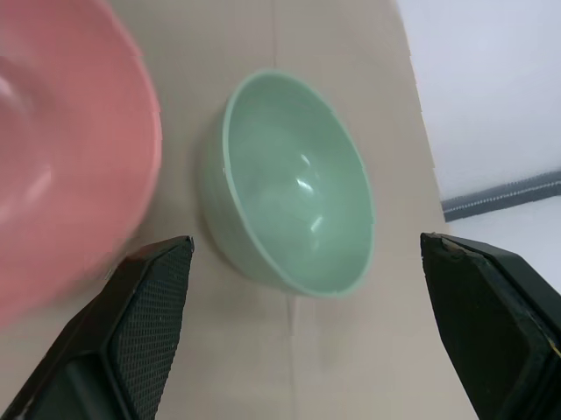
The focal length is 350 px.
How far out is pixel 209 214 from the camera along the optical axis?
0.587ft

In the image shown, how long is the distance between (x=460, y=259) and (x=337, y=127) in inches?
7.10

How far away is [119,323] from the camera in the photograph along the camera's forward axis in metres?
0.060

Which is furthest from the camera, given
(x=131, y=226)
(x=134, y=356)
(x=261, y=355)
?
(x=261, y=355)

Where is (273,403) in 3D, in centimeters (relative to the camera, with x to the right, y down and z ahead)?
(-0.2, 11.8, 20.8)

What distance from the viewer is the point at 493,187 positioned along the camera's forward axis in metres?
0.711

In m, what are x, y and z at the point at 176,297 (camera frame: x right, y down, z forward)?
(-0.025, 0.022, 0.087)

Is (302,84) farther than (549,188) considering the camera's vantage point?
No

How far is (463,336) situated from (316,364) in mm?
191

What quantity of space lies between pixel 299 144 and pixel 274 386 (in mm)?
160

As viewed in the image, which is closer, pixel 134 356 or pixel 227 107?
pixel 134 356

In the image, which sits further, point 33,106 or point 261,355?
point 261,355

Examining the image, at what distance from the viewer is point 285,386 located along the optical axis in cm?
22.0

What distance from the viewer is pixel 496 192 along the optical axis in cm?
70.9

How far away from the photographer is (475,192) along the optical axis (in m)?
0.724

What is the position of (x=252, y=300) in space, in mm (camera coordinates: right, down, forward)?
(-15, 56, 215)

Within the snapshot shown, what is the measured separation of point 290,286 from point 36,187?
0.123 metres

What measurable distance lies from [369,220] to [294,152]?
7.5 cm

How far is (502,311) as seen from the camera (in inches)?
2.52

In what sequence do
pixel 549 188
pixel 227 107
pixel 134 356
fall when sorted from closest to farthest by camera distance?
pixel 134 356, pixel 227 107, pixel 549 188

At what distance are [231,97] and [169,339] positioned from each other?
123mm

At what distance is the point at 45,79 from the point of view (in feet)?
0.457

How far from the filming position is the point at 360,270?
233 millimetres
